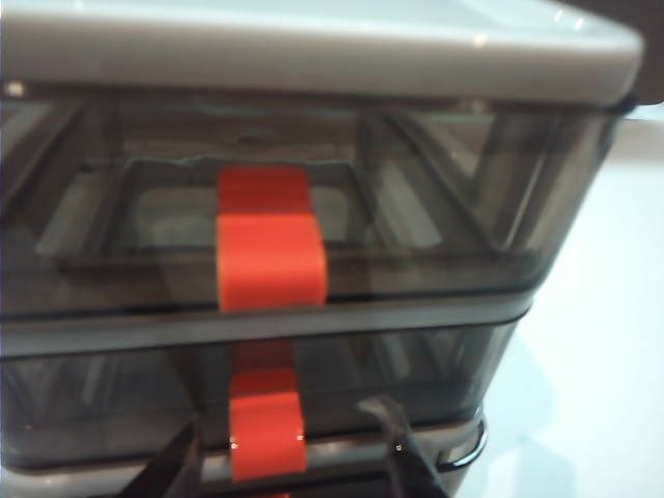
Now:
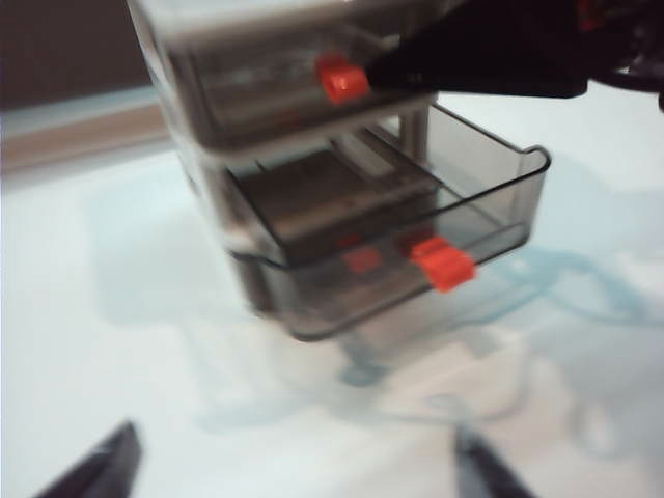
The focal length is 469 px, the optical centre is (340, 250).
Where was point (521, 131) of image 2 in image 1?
[588, 268]
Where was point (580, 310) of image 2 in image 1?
out of view
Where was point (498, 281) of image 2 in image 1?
out of view
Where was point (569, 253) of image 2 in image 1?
out of view
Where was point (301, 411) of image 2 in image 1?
out of view
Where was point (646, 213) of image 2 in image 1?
out of view
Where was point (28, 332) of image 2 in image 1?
out of view
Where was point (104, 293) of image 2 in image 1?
out of view
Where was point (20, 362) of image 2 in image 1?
out of view
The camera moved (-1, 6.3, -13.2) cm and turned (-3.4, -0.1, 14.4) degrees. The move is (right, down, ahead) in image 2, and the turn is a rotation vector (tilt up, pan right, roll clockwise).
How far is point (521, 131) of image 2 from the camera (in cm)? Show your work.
Same point in image 1: (588, 268)
Lens distortion: small
With the camera's turn undone = (588, 268) rotated by (3.4, 0.1, -14.4) degrees = (583, 178)
Parallax in x = 583 - 521 = 62 px
Pixels from centre = 583 - 340 = 243 px
Depth = (focal length * move right - pixels from centre * move ahead) / parallax = (469 * (-1) - 243 * (-13.2)) / 62 = (-469 - (-3207.6)) / 62 = 2738.6 / 62 = 44.2 cm
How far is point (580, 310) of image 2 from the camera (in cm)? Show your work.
Same point in image 1: out of view, so can't triangulate
Depth ~ 26.3 cm
